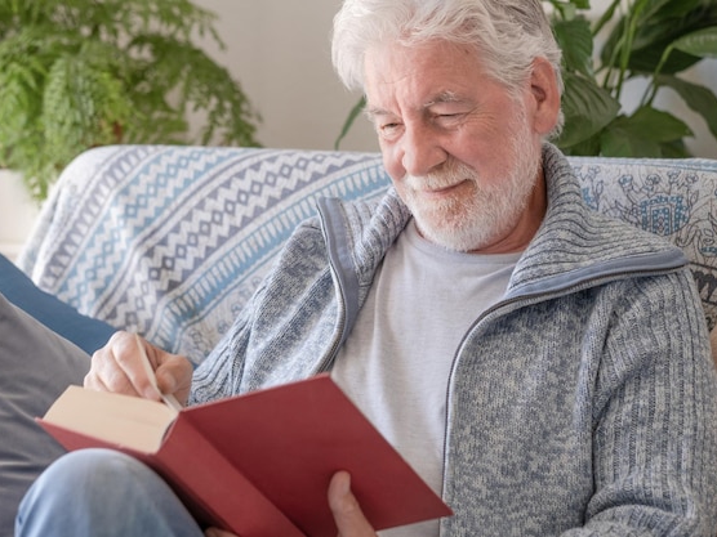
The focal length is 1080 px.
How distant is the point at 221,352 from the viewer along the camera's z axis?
1.55 m

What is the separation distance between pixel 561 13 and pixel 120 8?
1.12 m

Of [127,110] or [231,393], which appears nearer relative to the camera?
[231,393]

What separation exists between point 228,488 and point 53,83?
1.60m

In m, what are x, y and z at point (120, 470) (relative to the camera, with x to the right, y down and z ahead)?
(-0.21, 0.18, 0.98)

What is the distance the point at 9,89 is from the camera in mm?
2436

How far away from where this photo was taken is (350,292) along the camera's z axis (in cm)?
142

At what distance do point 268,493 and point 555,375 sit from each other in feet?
1.29

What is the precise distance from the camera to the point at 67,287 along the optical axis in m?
1.87

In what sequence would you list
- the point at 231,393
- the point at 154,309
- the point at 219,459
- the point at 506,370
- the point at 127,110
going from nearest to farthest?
1. the point at 219,459
2. the point at 506,370
3. the point at 231,393
4. the point at 154,309
5. the point at 127,110

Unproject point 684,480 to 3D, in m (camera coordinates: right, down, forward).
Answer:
(0.34, 0.22, 1.14)

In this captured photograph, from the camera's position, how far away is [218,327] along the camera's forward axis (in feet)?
5.78

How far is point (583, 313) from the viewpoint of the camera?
4.29 feet

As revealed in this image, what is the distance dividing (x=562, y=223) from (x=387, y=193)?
278mm

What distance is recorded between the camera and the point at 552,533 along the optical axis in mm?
1234

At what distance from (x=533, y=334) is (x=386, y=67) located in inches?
14.6

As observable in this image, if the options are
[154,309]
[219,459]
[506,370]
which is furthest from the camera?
[154,309]

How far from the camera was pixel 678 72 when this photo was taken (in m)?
2.31

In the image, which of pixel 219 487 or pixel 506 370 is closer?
pixel 219 487

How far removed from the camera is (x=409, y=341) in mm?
1370

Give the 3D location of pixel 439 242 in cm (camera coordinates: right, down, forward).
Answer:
(10, -3, 140)

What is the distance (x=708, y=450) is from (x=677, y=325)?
15cm

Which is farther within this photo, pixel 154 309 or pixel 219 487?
pixel 154 309
